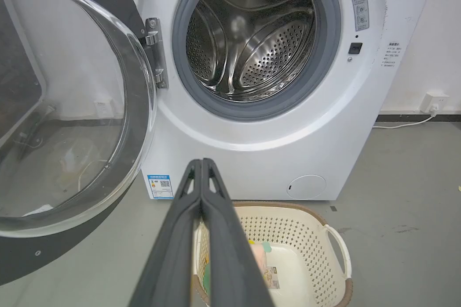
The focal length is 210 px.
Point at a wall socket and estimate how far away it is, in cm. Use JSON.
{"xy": [434, 101], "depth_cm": 96.0}
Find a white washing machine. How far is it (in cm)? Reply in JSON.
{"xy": [227, 100], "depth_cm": 53.4}
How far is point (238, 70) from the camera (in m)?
0.825
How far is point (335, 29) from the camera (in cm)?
40.6
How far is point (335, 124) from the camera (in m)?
0.510
